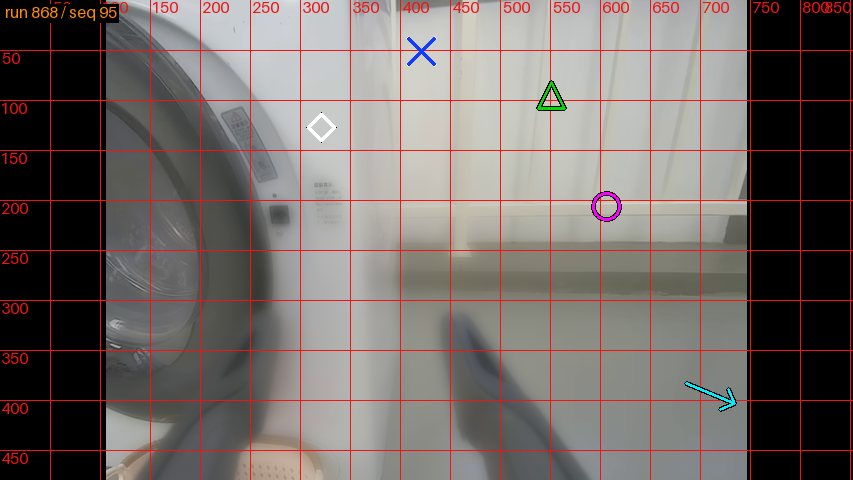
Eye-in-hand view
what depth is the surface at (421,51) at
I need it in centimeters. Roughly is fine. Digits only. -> 138
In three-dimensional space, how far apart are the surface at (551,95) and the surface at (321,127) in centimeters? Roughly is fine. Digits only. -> 115
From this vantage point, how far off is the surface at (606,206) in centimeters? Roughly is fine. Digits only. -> 147
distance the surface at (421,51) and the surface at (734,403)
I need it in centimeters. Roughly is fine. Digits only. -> 122
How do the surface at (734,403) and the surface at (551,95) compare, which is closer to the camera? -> surface at (734,403)
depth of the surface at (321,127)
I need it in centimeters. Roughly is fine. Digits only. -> 43
